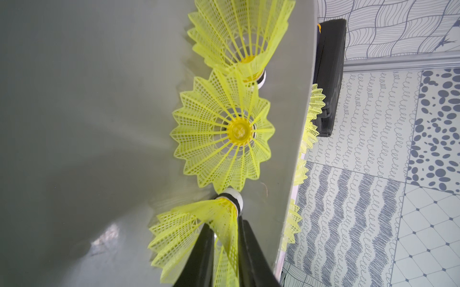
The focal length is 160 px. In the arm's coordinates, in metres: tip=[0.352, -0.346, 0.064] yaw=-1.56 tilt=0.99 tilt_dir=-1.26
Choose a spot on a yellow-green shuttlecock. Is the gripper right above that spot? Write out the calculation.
Yellow-green shuttlecock: at (224, 130)
Going straight down, the gripper lands at: (226, 230)
Error right in the picture ≈ 0.033 m
Error up in the picture ≈ 0.050 m
Picture right, in the arm's axes = (cos(yaw), sin(yaw)) = (cos(-1.56), sin(-1.56)) = (0.011, -1.000)
Picture up, in the arm's axes = (-sin(yaw), cos(yaw)) = (1.000, 0.011)
Move = error right · picture right + error up · picture up = 0.033 · (0.011, -1.000) + 0.050 · (1.000, 0.011) = (0.050, -0.032) m
Target = tip + move = (0.352, -0.346) + (0.050, -0.032) = (0.402, -0.378) m
Distance to move = √(0.050² + (-0.032)²) = 0.059 m
Lined up (within 0.02 m)? 0.059 ≥ 0.02, so no
